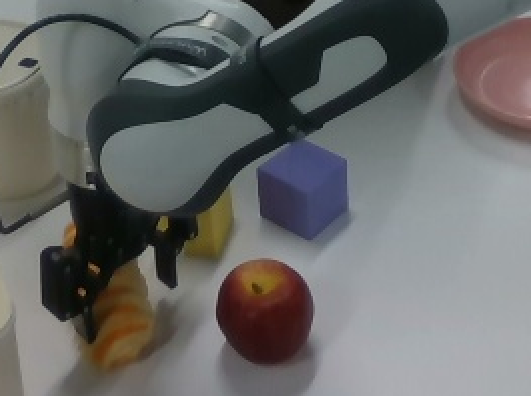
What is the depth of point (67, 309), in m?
0.979
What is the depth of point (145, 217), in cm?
95.8
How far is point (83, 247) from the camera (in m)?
0.976
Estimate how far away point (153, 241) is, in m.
1.011
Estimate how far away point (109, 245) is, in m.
0.984
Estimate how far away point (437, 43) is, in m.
0.700
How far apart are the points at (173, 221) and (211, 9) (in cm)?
27.9
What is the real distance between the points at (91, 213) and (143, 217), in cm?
4.1
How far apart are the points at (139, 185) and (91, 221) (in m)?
0.190
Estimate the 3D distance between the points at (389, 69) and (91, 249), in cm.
36.2
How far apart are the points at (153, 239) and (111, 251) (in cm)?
4.3
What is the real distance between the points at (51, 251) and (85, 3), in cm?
23.9
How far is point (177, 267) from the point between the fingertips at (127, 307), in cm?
5.5
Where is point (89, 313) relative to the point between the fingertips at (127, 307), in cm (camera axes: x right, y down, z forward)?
-2.9, -0.7, -5.1
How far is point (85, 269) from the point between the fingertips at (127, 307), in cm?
7.0
